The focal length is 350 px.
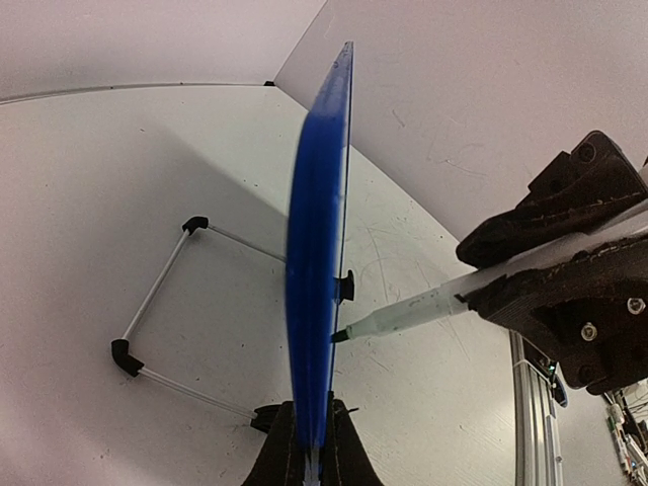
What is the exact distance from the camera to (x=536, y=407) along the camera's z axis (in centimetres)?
39.6

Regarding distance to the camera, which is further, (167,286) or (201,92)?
(201,92)

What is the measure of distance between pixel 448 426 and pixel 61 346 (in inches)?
13.62

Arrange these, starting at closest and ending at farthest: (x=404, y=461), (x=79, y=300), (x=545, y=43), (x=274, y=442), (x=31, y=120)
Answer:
(x=274, y=442) → (x=79, y=300) → (x=404, y=461) → (x=31, y=120) → (x=545, y=43)

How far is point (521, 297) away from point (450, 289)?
2.0 cm

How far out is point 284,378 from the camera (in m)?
0.250

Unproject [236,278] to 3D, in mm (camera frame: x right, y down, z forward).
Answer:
(-70, 37, 297)

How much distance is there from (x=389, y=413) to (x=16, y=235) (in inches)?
13.48

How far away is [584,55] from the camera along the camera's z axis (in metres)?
0.488

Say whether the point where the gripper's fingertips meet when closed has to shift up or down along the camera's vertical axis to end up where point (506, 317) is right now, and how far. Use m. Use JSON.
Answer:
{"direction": "up", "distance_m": 0.029}

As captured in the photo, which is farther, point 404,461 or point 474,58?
point 474,58

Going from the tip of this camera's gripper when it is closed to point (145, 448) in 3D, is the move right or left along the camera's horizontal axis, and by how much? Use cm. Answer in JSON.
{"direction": "left", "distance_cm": 9.9}

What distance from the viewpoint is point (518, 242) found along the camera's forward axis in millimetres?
82

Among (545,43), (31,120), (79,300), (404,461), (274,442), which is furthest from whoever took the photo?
(545,43)

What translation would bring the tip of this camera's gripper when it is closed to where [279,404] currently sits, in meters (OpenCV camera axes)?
(-0.026, 0.070, 0.136)

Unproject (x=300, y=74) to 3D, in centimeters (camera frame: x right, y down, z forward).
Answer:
(-3.7, -39.1, 76.9)

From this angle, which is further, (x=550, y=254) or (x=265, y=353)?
(x=265, y=353)

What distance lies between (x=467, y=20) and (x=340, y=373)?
2.325 feet

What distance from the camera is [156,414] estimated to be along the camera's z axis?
0.177 meters

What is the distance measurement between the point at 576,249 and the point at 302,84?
0.801m

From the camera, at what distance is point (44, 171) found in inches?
9.59

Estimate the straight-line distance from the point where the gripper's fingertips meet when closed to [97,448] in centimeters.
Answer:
14.6

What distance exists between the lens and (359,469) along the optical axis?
0.198ft

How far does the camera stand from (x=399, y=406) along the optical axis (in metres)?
0.289

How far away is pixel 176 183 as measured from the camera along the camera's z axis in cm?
34.2

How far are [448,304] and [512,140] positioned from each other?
2.281 ft

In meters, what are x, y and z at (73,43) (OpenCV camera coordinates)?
(-0.302, -0.242, 0.309)
